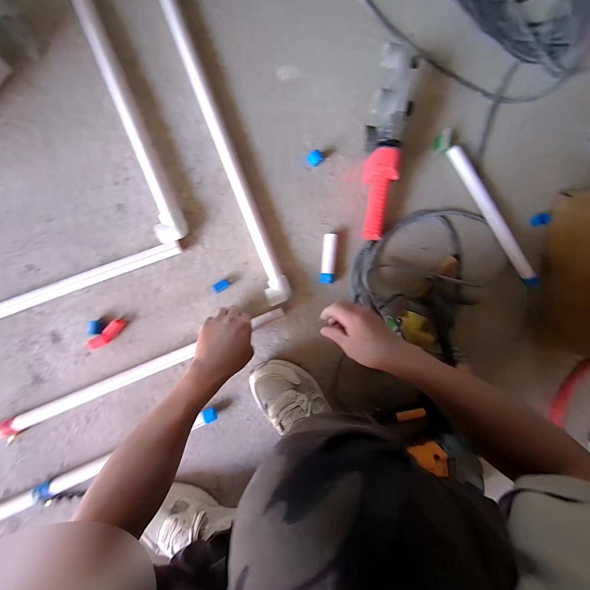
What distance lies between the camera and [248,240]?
0.51m

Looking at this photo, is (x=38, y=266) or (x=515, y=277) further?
(x=515, y=277)

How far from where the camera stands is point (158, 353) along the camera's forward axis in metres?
0.50

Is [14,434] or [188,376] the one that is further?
[14,434]

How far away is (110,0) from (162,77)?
0.487ft

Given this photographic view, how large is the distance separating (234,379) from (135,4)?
731 mm

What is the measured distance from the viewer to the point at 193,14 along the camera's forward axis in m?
0.47

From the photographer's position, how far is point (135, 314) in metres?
0.49

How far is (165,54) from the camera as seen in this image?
1.544 ft

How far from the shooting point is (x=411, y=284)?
555mm

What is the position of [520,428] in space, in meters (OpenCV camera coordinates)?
(0.260, 0.154, 0.291)

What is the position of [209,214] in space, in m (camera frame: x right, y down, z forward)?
(-0.171, -0.161, 0.504)

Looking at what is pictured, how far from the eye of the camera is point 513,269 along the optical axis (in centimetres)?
59.6

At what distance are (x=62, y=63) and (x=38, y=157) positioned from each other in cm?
18.1

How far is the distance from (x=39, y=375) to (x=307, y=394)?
50.2 cm

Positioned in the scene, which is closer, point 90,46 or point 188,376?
point 188,376

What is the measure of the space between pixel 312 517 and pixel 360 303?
1.440 ft

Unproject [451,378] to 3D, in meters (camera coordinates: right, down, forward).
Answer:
(0.209, 0.111, 0.338)

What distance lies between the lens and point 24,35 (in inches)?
17.45

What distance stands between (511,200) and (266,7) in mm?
833

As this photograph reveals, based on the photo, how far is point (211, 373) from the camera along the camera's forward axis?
0.37 m

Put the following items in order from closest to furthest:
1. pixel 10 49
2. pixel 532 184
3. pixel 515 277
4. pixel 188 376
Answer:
pixel 188 376 → pixel 10 49 → pixel 515 277 → pixel 532 184

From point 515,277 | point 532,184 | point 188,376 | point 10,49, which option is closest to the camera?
point 188,376
